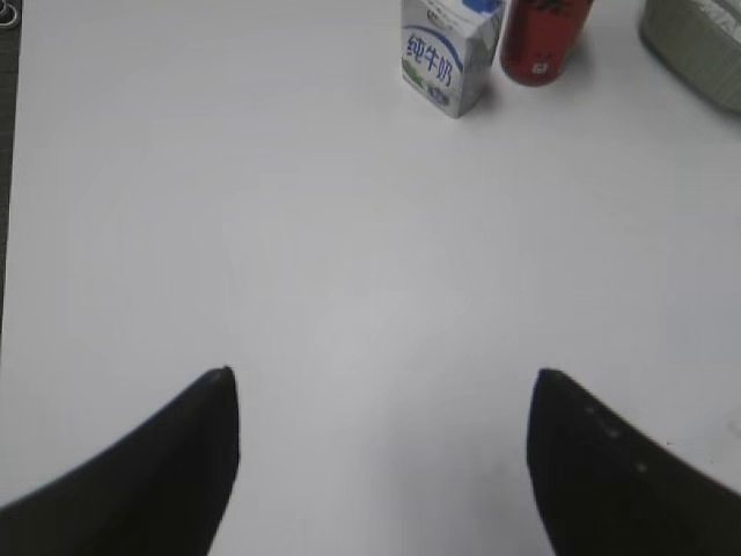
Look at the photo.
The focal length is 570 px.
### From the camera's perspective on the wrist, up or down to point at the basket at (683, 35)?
Looks like up.

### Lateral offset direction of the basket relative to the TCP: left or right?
Easy: right.

